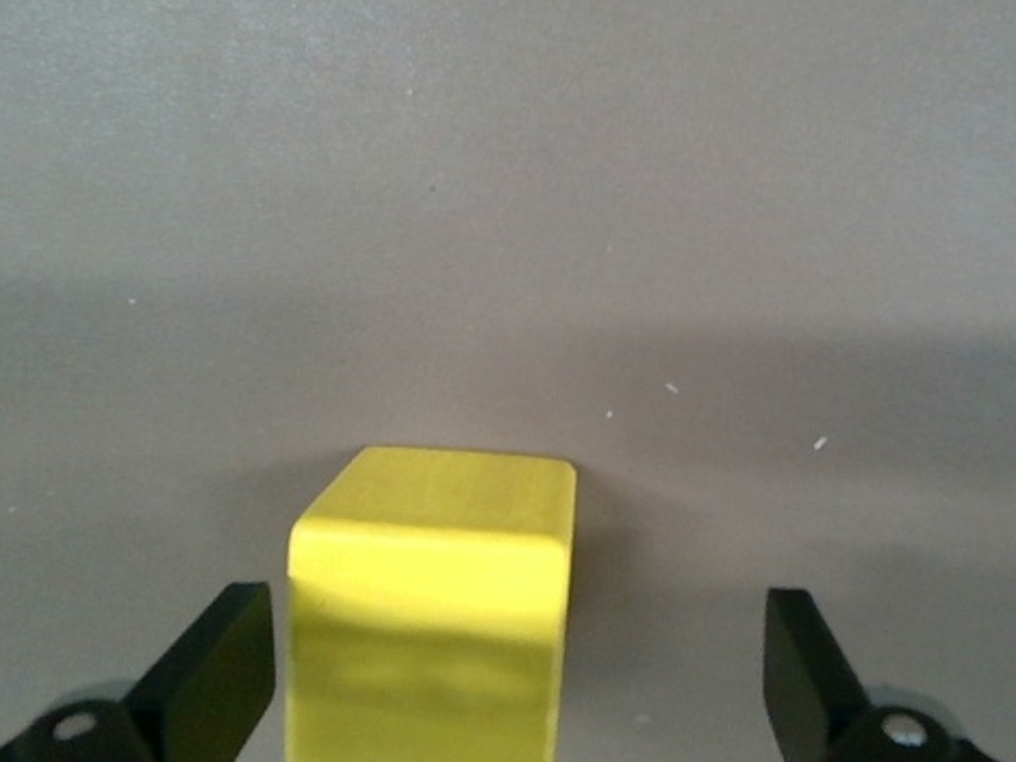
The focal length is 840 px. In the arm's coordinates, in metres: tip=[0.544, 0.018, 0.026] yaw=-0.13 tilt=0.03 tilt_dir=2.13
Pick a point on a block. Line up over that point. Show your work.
Block: pixel (430, 650)
Where the gripper would land: (527, 608)
Gap right in the image ≈ -0.016 m
Gap up in the image ≈ 0.000 m
Image right, in the arm's axes = (cos(yaw), sin(yaw)) = (cos(-0.13), sin(-0.13)) = (0.992, -0.130)
Image up, in the arm's axes = (-sin(yaw), cos(yaw)) = (0.130, 0.992)
Move = gap right · image right + gap up · image up = -0.016 · (0.992, -0.130) + 0.000 · (0.130, 0.992) = (-0.016, 0.002) m
New position = tip + move = (0.544, 0.018) + (-0.016, 0.002) = (0.528, 0.020) m
Length of the move = √((-0.016)² + 0.002²) = 0.016 m
Already lined up (within 0.02 m)? 0.016 < 0.02, so yes
